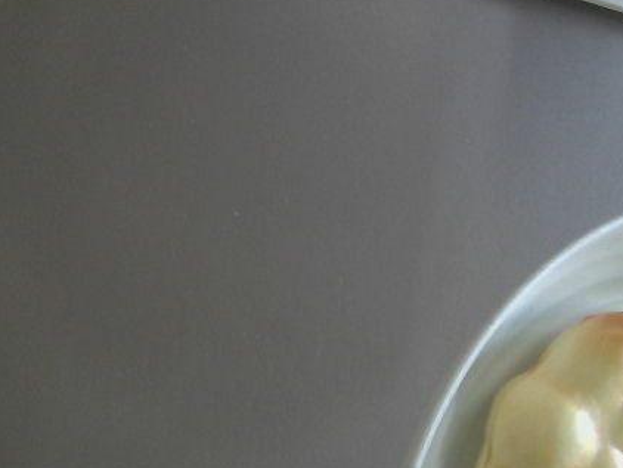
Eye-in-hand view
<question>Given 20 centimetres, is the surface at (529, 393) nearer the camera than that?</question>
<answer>Yes</answer>
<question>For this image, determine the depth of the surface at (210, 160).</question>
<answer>Roughly 34.4 centimetres</answer>
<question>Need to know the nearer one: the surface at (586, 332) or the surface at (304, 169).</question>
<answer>The surface at (586, 332)</answer>
